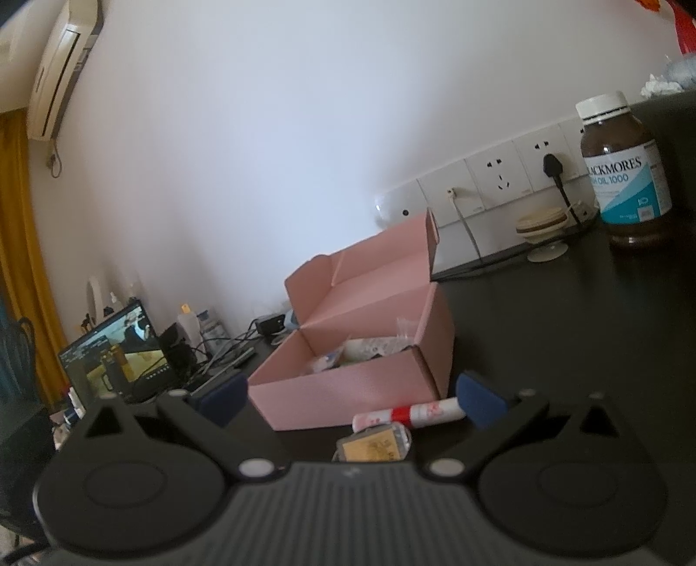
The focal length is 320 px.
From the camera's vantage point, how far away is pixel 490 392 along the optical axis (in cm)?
9.5

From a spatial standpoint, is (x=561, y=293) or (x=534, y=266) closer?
(x=561, y=293)

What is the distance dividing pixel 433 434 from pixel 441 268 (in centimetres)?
37.8

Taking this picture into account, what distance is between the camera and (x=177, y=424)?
0.070 meters

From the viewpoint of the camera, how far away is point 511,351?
0.238m

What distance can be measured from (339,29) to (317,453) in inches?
24.91

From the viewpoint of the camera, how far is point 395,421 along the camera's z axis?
20.8 centimetres

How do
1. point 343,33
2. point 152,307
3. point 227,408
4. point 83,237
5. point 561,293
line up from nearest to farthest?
point 227,408, point 561,293, point 343,33, point 152,307, point 83,237

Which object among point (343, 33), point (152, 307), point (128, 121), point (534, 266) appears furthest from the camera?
point (152, 307)

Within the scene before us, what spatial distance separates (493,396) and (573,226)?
43.4cm

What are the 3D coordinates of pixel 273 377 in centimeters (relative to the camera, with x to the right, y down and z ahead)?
(-7.8, 8.3, 31.8)

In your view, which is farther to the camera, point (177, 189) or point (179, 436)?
point (177, 189)

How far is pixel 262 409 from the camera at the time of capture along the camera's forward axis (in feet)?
0.936

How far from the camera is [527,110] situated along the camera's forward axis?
14.82 inches

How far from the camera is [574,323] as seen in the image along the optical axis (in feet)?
0.721

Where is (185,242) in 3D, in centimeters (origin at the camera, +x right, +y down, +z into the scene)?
(-44.9, -14.8, 79.7)

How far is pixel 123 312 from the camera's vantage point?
0.701 metres

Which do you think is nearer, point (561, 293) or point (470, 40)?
point (561, 293)

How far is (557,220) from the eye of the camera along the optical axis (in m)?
0.365

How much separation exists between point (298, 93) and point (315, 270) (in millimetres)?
360

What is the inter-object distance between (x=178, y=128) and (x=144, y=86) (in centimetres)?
25.0

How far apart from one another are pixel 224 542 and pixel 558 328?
0.892ft

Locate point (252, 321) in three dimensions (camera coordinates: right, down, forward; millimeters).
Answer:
(-246, 62, 794)
